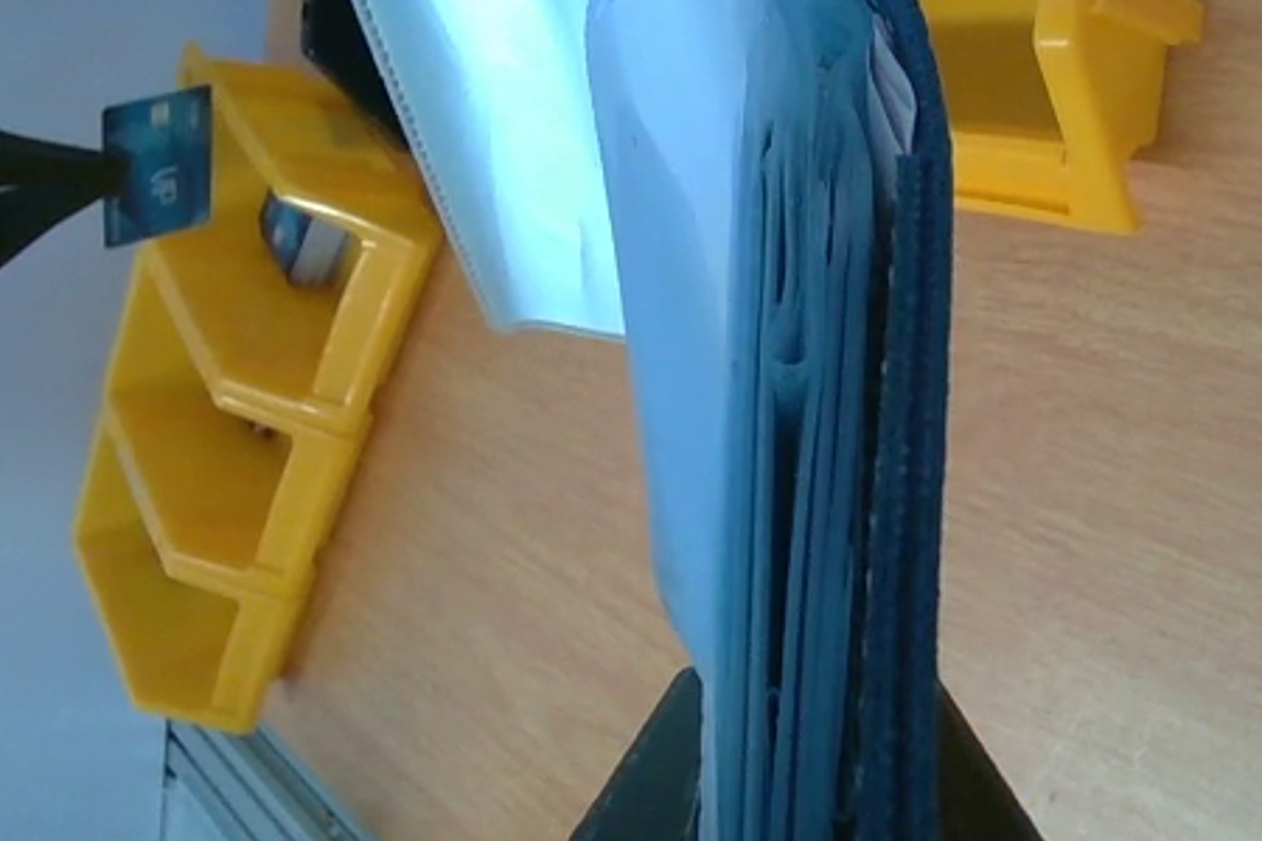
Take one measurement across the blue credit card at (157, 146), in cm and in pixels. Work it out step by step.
Physical span ≈ 6.7 cm
Edge pixels: (156, 97), (160, 235)
Apparent span = √((160 - 156)² + (235 - 97)²) = 138 px
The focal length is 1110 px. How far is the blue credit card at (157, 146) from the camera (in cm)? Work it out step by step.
Depth = focal length × physical span / apparent span = 1110 × 6.7 / 138 = 53.9 cm
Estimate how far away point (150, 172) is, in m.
0.523
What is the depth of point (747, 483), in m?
0.068
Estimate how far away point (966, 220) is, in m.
0.342
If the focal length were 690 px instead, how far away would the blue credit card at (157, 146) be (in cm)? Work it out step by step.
Depth = focal length × physical span / apparent span = 690 × 6.7 / 138 = 33.5 cm
